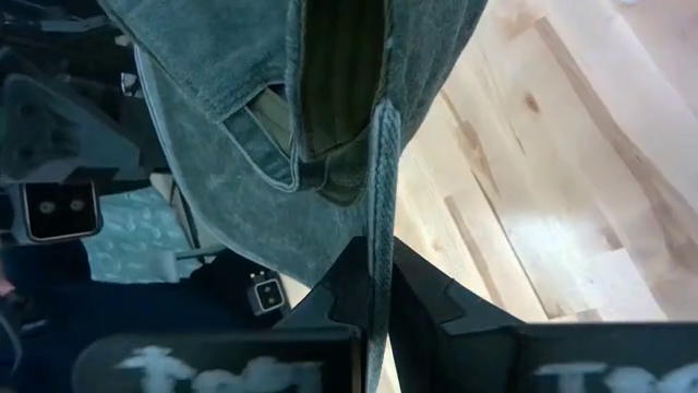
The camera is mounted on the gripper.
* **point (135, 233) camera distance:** 2.22 m
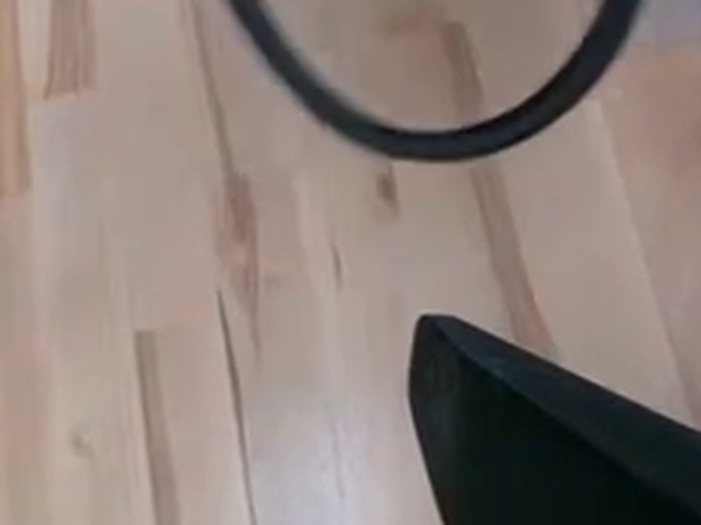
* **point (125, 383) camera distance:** 0.45 m
